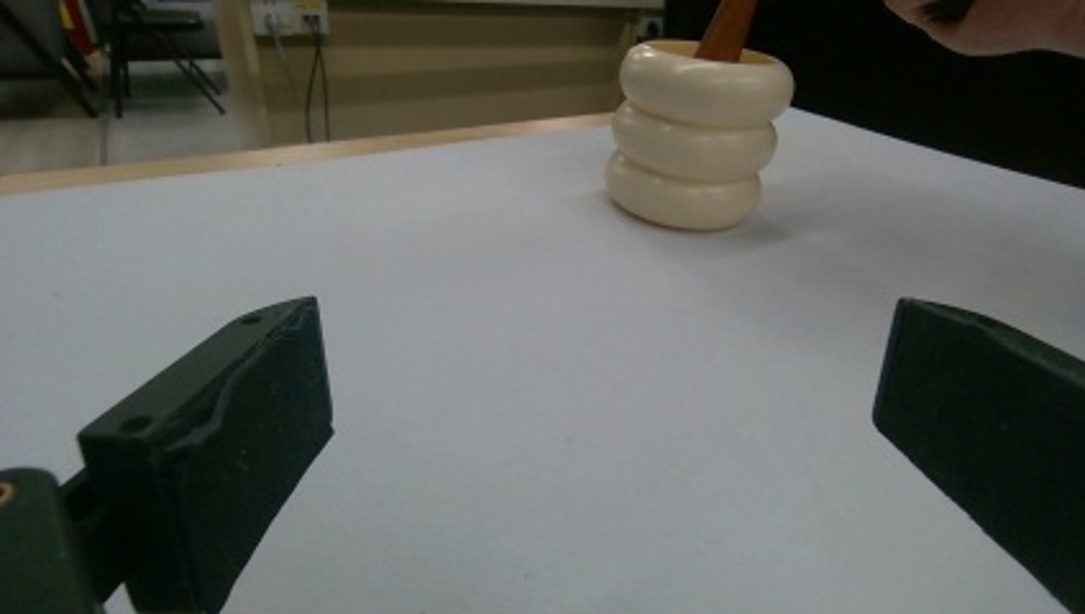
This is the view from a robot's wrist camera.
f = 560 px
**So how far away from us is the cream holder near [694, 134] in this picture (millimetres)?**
320mm

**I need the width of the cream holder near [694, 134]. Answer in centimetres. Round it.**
10cm

